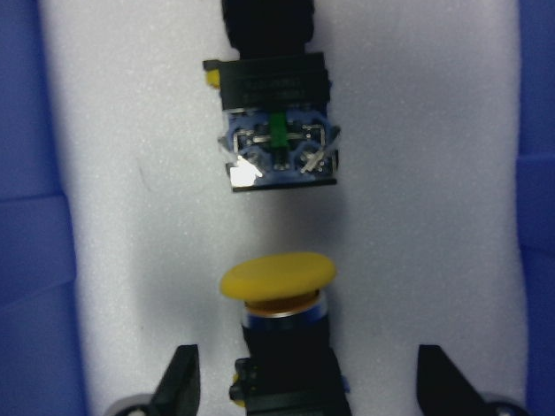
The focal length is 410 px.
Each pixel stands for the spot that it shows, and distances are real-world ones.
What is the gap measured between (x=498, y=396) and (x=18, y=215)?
0.603 feet

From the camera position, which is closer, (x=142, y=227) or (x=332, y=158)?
(x=332, y=158)

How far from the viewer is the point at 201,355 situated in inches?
6.32

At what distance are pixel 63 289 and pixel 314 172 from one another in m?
0.103

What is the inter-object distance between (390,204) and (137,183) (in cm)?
9.6

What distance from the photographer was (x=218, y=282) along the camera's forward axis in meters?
0.158

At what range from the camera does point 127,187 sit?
6.16 inches

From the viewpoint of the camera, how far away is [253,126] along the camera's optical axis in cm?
12.5

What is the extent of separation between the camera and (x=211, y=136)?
0.505 feet

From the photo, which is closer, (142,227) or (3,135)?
(3,135)

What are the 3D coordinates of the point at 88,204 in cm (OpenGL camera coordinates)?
(-7.2, 0.2, -15.7)

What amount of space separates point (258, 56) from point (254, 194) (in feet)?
0.167

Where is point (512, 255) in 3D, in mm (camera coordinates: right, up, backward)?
(88, -18, -153)

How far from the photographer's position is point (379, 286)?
15.7 centimetres

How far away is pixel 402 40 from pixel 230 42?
0.063 metres

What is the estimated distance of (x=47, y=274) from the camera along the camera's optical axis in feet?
0.467

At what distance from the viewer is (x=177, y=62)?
0.152 metres

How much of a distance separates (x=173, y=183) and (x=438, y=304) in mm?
111

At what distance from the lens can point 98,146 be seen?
0.155m

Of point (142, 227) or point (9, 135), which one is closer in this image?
point (9, 135)

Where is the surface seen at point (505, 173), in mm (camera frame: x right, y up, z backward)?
(84, 13, -151)
